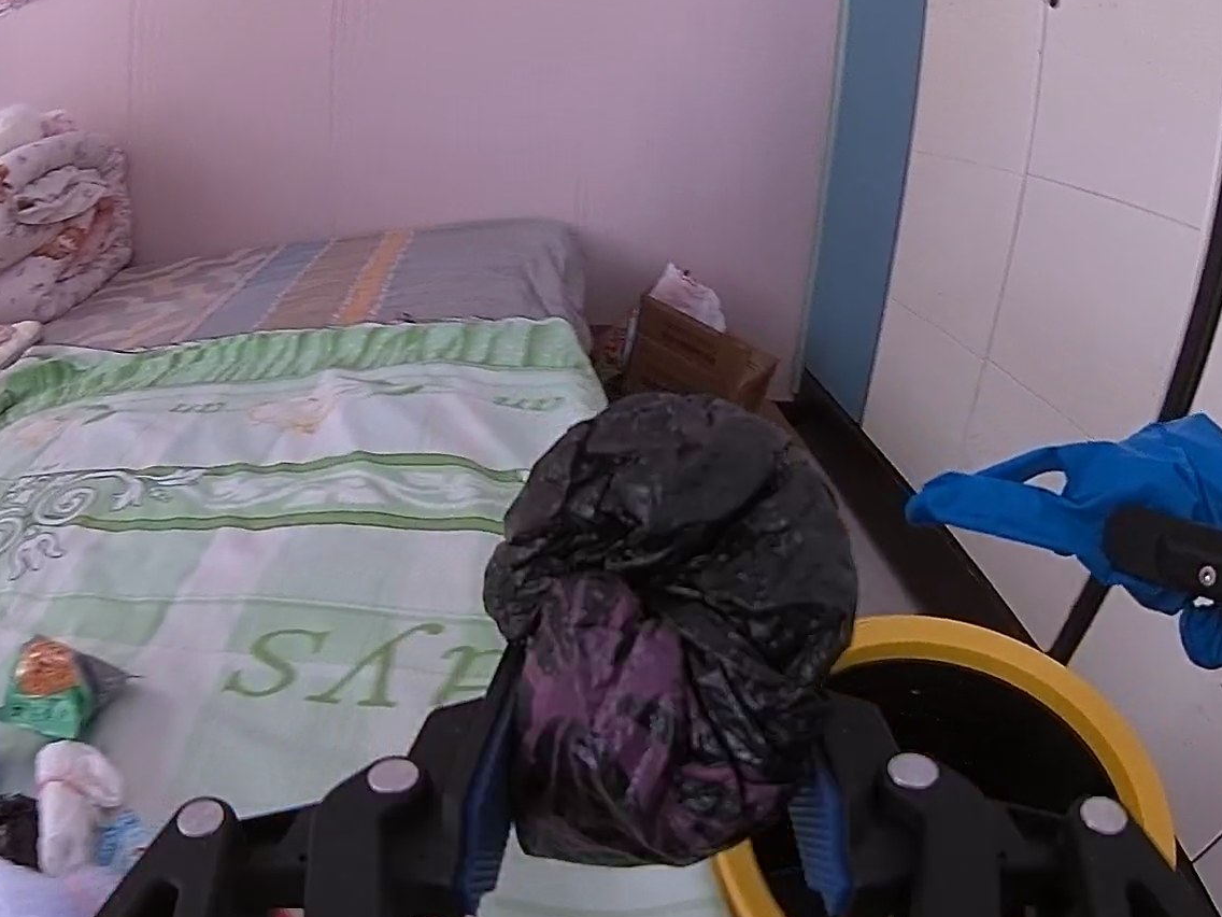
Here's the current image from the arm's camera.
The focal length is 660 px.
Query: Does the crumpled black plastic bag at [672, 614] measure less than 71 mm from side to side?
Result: Yes.
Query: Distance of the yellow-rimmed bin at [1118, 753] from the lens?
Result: 29.6 cm.
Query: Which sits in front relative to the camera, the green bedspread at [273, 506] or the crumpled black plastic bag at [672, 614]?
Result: The crumpled black plastic bag.
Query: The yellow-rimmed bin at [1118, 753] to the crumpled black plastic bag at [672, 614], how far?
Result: 37.2 cm.
